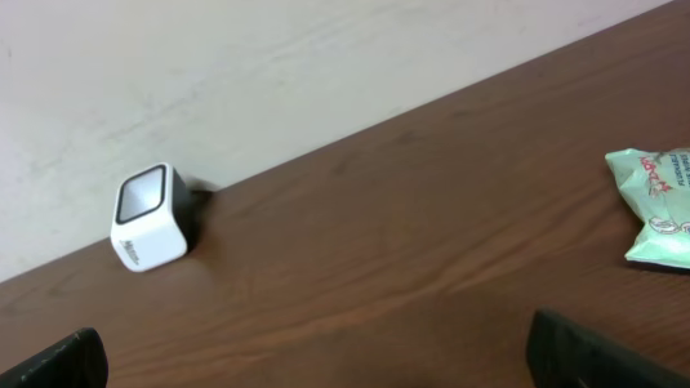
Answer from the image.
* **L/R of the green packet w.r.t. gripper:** right
